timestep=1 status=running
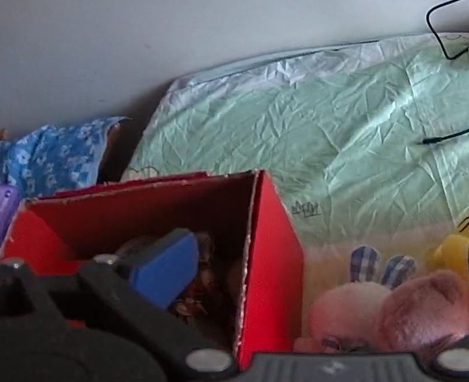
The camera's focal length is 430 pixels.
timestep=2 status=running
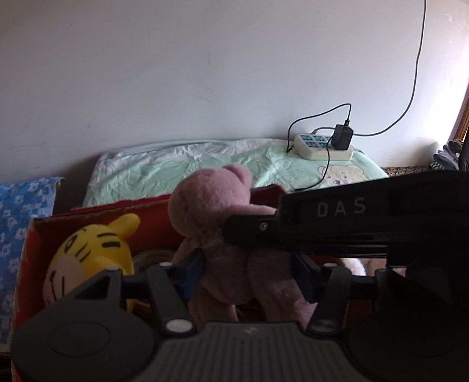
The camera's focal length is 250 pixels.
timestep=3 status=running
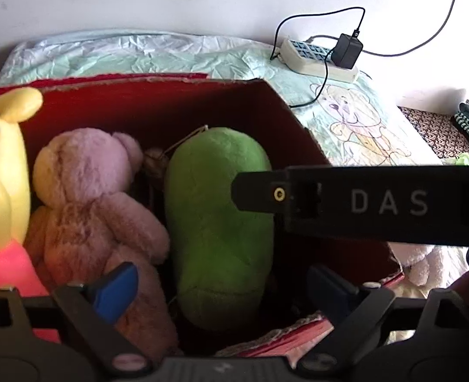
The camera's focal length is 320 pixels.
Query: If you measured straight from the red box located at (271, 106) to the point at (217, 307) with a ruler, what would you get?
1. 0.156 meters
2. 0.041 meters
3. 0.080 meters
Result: 1
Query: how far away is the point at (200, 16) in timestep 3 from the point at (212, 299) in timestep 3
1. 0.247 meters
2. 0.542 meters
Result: 2
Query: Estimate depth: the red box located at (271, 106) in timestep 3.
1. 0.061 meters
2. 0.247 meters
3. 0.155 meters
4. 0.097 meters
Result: 2
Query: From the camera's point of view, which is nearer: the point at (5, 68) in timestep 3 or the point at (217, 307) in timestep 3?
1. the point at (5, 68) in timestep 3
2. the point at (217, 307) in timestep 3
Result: 2
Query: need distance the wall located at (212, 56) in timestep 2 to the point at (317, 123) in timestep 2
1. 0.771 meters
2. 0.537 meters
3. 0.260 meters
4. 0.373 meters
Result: 4
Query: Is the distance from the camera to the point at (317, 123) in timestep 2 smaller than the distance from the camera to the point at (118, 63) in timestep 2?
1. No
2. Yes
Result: 1
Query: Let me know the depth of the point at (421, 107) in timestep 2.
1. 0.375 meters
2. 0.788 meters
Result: 2
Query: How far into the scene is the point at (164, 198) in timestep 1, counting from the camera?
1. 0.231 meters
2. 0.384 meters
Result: 2
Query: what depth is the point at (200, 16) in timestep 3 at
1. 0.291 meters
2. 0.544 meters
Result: 2
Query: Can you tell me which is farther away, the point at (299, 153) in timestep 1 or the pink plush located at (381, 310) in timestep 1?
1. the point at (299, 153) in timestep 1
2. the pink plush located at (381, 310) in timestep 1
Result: 1
